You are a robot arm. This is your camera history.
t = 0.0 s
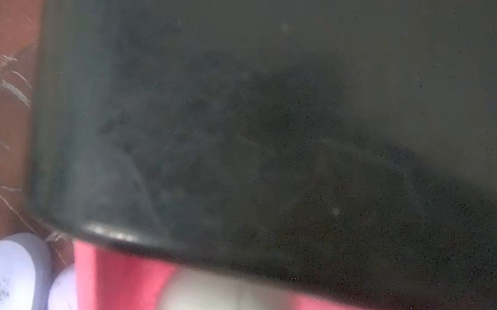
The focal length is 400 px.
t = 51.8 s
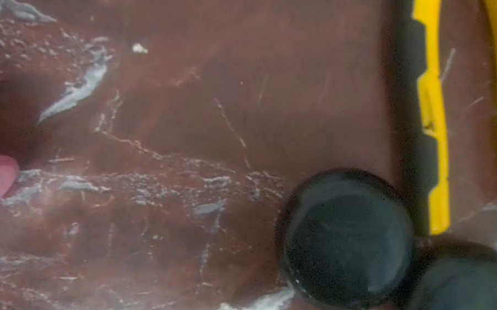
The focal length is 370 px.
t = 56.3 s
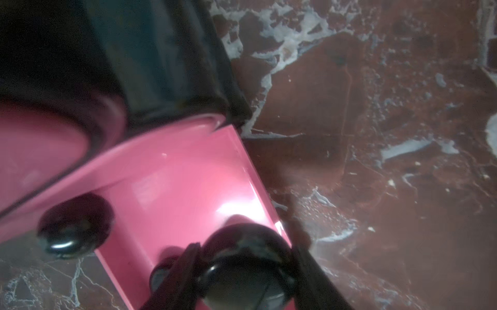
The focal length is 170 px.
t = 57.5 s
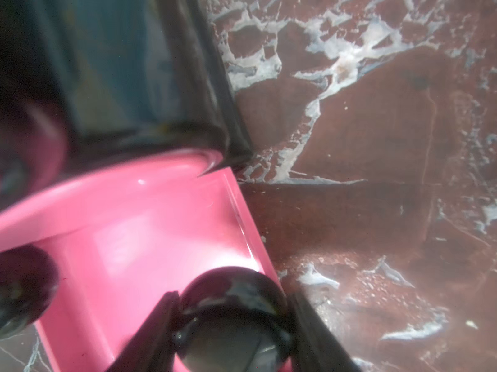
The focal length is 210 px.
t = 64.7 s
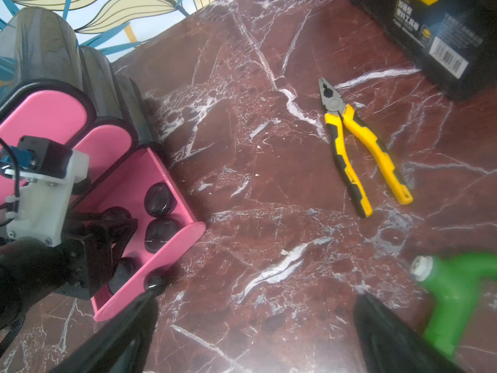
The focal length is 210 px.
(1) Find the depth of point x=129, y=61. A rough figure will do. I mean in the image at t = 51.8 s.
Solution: Estimated at 15 centimeters.
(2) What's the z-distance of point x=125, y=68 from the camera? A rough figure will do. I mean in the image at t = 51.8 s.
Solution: Looks like 15 centimeters.
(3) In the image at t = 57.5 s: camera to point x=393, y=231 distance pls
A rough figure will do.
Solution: I'd say 14 centimeters.
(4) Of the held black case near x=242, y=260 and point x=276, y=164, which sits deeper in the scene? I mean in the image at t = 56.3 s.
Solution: point x=276, y=164
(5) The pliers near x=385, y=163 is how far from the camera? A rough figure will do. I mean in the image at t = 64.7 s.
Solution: Around 21 centimeters.
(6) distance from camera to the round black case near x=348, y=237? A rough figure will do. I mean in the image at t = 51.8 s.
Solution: Roughly 12 centimeters from the viewpoint.
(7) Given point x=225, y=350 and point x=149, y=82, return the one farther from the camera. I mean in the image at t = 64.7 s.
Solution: Point x=149, y=82, by depth.
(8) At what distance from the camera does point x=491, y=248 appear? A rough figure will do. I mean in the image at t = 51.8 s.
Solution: Estimated at 13 centimeters.
